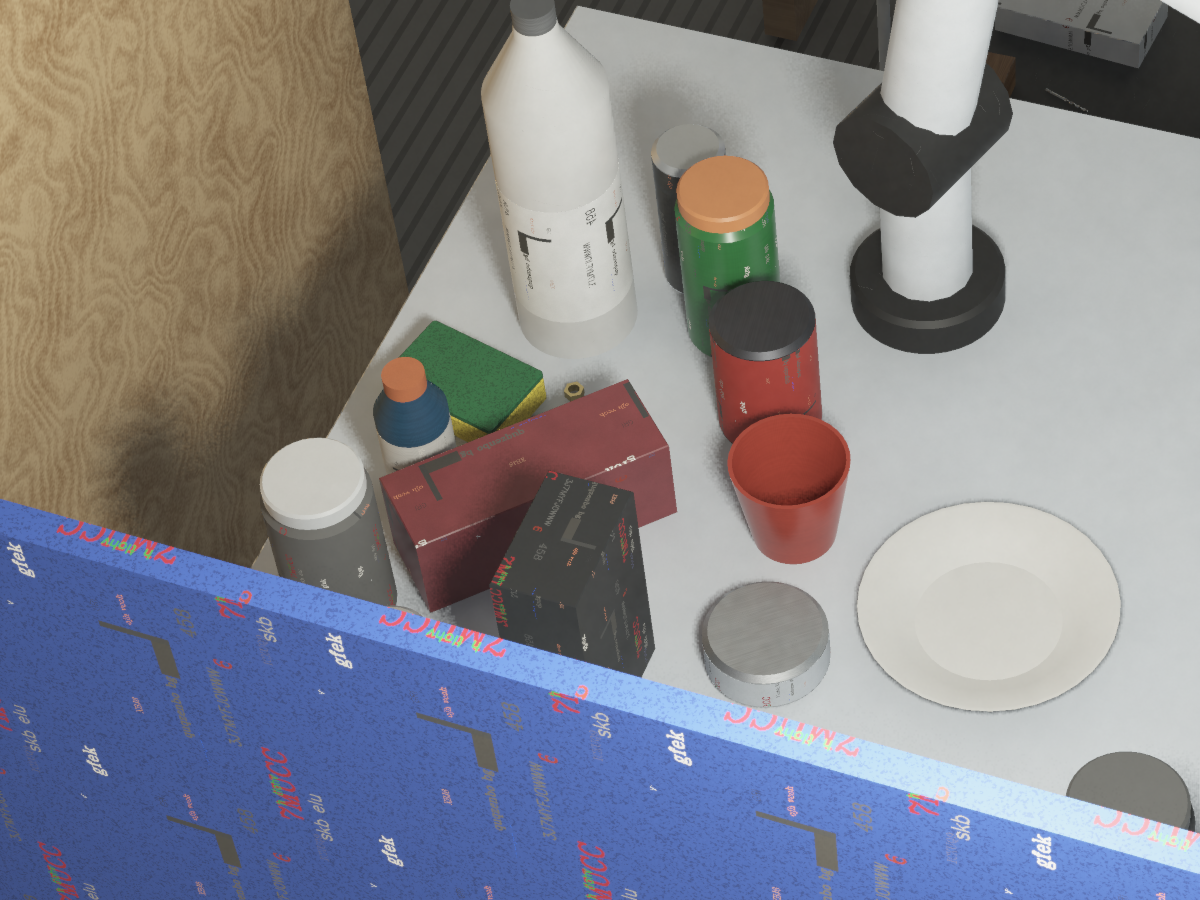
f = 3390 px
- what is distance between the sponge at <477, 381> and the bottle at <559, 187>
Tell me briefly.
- Just about 0.17 m.
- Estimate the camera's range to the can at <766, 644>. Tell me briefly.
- About 2.25 m from the camera.
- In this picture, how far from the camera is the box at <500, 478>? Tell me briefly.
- Depth: 2.31 m.
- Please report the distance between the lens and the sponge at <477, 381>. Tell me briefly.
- I'd estimate 2.43 m.
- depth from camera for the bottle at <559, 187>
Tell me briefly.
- The bottle at <559, 187> sits about 2.34 m away.
